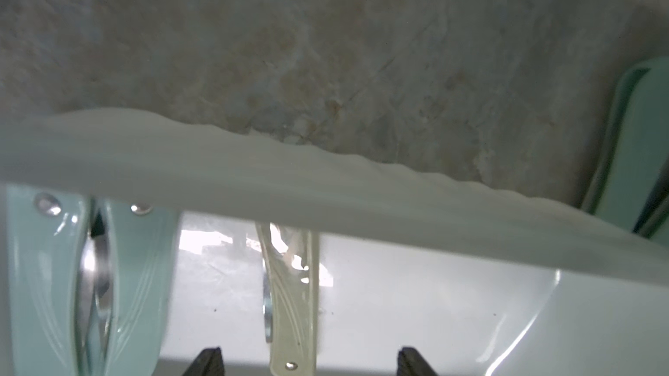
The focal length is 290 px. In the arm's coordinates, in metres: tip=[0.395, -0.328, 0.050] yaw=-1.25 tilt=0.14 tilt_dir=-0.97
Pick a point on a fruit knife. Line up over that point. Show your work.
Fruit knife: at (295, 305)
Where the gripper would land: (296, 287)
Offset right in the image: about -0.001 m
Offset up in the image: about -0.008 m
Image right, in the arm's axes = (cos(yaw), sin(yaw)) = (cos(-1.25), sin(-1.25)) = (0.315, -0.949)
Image up, in the arm's axes = (-sin(yaw), cos(yaw)) = (0.949, 0.315)
Move = offset right * image right + offset up * image up = -0.001 * (0.315, -0.949) + (-0.008) * (0.949, 0.315) = (-0.008, -0.002) m
New position = tip + move = (0.395, -0.328) + (-0.008, -0.002) = (0.387, -0.330) m
Length of the move = sqrt((-0.008)^2 + (-0.002)^2) = 0.008 m
Lined up to begin with (within 0.02 m)? 0.008 < 0.02, so yes
